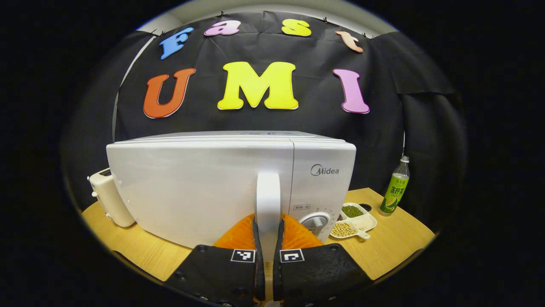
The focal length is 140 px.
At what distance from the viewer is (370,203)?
1.157 ft

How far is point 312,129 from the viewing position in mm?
539

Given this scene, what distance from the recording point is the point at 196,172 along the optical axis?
0.439ft

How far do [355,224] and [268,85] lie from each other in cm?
63.7

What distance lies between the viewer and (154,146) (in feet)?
0.405

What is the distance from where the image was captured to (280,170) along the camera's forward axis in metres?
0.135

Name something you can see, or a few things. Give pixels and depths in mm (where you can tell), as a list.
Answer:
- wooden table (396, 243)
- closed microwave oven (205, 187): 137 mm

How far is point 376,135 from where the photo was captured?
55.4 centimetres

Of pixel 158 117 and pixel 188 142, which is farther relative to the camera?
pixel 158 117

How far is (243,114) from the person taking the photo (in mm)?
525

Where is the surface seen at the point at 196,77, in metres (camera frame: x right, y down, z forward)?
(-0.347, -0.415, 0.466)

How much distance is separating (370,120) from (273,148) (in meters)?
0.682

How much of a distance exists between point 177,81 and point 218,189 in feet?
2.219

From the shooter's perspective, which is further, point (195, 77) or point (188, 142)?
point (195, 77)

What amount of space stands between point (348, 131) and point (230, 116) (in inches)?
20.75

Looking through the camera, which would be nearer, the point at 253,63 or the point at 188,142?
the point at 188,142

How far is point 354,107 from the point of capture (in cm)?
53.0

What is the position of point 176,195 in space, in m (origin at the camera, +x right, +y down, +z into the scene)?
(-0.120, 0.058, 0.137)
